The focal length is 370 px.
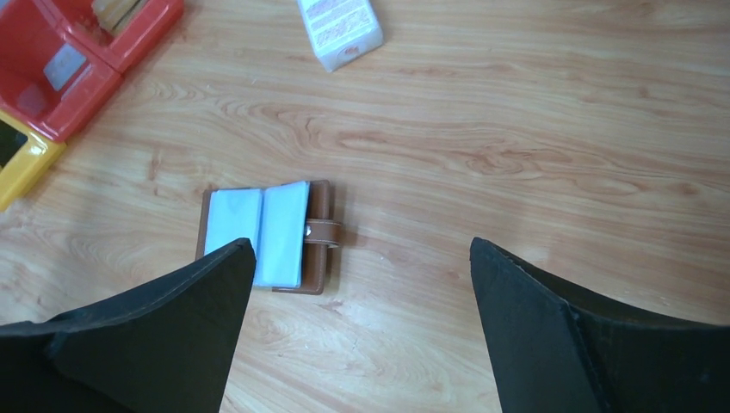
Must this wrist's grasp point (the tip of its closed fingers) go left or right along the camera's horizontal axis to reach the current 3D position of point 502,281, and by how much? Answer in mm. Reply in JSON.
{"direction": "right", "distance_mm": 49}

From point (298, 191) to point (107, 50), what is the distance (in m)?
0.324

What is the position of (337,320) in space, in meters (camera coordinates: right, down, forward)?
(-0.021, 0.104, 0.331)

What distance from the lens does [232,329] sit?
4.94 inches

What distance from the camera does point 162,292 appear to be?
0.293 ft

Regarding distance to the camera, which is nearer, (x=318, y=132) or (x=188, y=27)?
(x=318, y=132)

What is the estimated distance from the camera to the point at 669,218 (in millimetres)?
270

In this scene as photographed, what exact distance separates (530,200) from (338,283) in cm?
18.0

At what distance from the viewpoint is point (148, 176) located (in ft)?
1.447

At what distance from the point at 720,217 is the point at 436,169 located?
205mm

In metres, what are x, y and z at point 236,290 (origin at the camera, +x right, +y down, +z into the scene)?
(-0.044, 0.030, 0.129)

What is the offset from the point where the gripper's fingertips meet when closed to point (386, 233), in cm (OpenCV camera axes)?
(2.9, 0.8, 18.5)

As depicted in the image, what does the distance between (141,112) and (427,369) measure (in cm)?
45.2

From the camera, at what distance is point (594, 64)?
1.016ft

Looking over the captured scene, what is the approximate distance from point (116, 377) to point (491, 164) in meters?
0.304

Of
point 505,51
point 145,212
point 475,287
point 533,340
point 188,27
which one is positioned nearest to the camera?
point 533,340

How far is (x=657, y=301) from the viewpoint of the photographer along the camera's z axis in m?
0.261

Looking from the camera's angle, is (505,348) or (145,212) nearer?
(505,348)

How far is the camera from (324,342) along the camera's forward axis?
1.086 feet

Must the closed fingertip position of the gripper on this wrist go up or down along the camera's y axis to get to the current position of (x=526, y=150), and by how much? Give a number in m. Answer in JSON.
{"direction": "up", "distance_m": 0.064}

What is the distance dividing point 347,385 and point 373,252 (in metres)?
0.116

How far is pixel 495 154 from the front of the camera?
31.9 cm

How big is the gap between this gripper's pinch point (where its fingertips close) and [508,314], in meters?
0.066

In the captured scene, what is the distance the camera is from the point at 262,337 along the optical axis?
0.350 m

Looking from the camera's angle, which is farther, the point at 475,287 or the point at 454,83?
the point at 454,83

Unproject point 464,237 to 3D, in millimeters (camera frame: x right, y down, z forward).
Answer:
(87, 28, 313)

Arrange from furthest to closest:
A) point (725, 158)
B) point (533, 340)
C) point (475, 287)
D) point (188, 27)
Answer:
point (188, 27) → point (725, 158) → point (475, 287) → point (533, 340)
